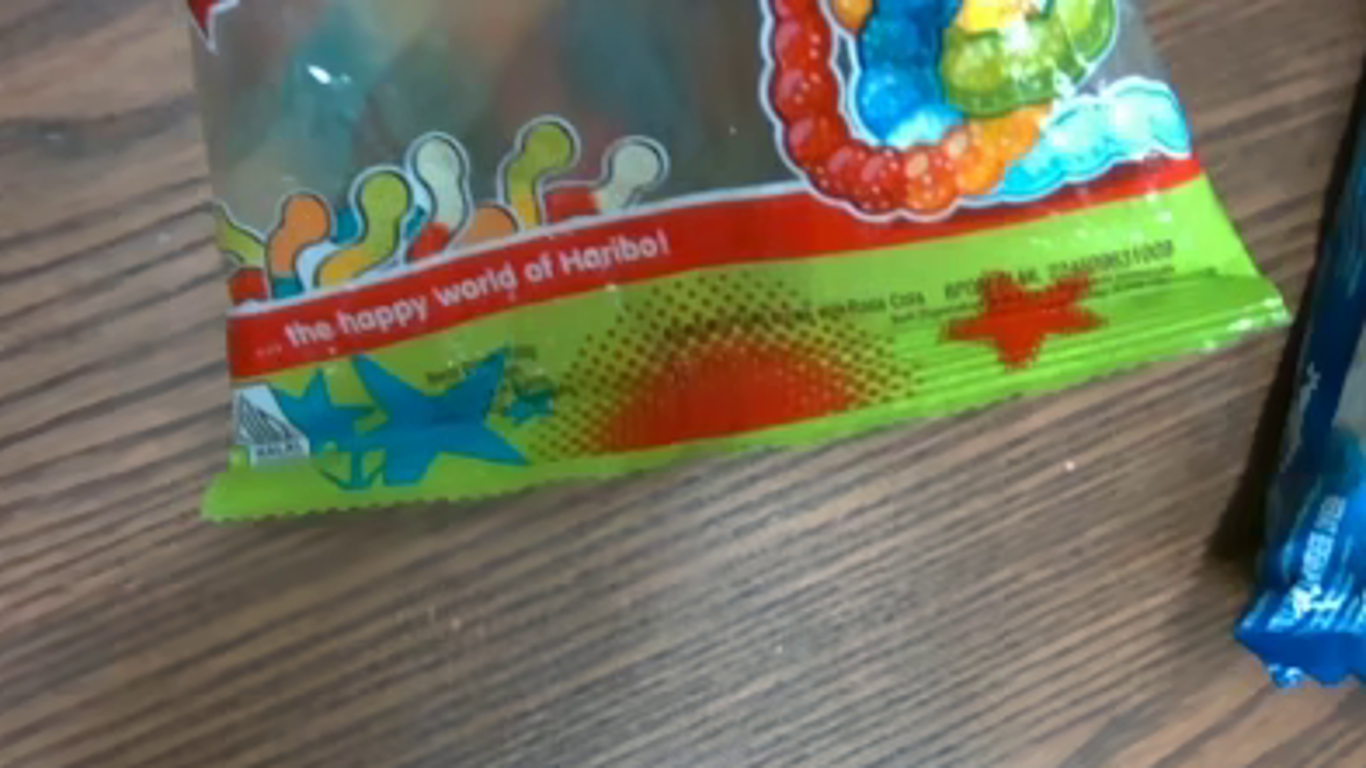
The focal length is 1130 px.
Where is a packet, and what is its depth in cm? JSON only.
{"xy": [693, 182], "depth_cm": 13.9}
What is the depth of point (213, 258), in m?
0.164
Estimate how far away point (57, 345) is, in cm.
16.0
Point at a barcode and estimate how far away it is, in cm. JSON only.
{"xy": [276, 443], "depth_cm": 16.1}
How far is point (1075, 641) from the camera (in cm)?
20.2
